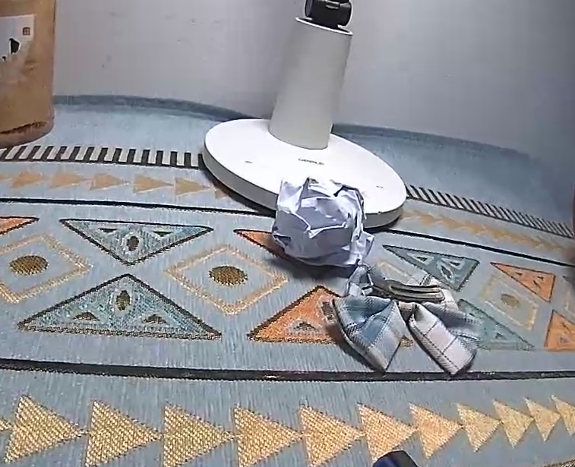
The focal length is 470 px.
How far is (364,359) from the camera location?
211 millimetres

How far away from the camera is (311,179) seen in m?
0.248

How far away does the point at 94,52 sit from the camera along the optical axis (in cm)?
37.2

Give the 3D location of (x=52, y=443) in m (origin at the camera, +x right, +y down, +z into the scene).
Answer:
(-0.078, 0.070, 0.130)

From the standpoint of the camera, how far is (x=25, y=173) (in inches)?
11.01

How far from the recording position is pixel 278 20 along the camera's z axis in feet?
1.303

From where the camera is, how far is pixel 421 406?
195mm

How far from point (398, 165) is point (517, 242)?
0.137 m

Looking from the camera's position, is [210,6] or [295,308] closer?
[295,308]

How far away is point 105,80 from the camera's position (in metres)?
0.388

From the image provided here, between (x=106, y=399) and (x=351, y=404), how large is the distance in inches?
3.92

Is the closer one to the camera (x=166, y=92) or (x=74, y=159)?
(x=74, y=159)

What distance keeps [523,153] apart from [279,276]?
0.434 m

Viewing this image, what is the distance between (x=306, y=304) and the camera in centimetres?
23.4

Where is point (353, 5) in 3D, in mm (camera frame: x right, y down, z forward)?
(72, -214, 402)

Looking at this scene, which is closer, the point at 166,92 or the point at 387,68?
the point at 166,92

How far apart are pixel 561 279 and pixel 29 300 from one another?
407 millimetres

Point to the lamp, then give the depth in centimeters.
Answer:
[318,64], 34.3 centimeters
